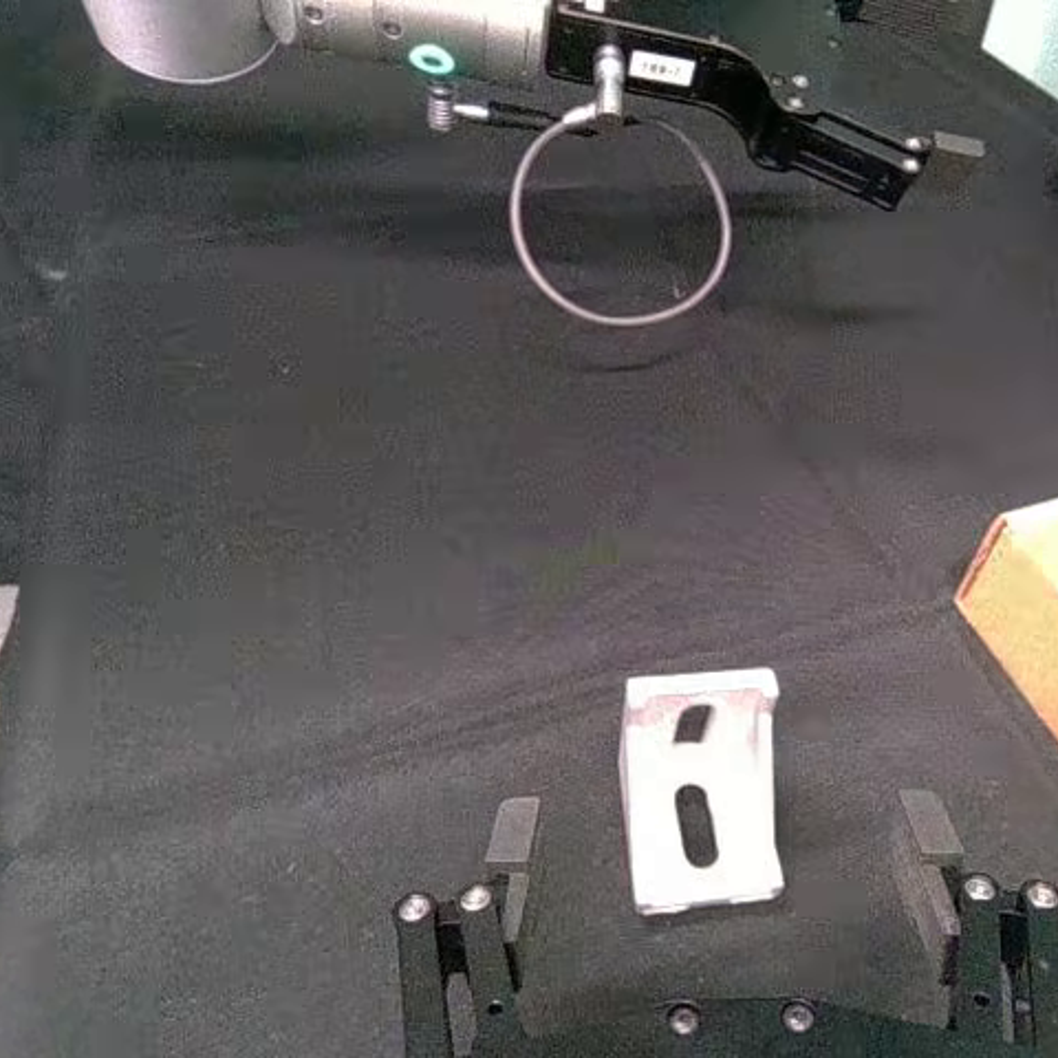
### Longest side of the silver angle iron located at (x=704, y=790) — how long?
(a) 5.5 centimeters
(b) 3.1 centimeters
a

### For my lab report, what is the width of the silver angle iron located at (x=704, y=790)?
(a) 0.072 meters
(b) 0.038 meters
b

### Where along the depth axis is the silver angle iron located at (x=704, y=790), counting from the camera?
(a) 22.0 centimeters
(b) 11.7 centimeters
a

